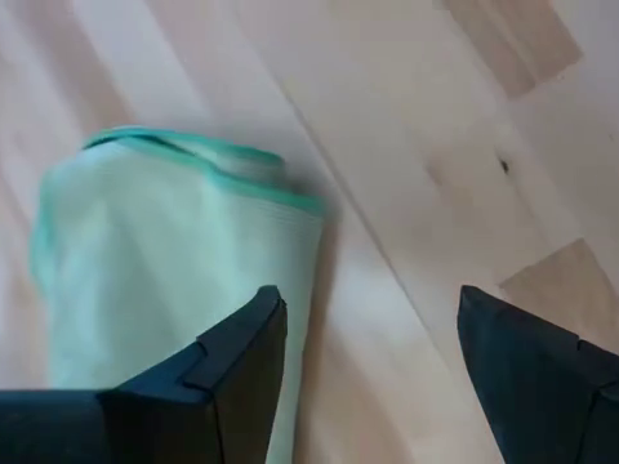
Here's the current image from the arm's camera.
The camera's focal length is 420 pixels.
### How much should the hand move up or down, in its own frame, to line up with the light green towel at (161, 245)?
Down by 2.4 centimetres

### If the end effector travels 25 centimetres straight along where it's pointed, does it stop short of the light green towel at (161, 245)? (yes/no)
No

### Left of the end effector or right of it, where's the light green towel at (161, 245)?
left

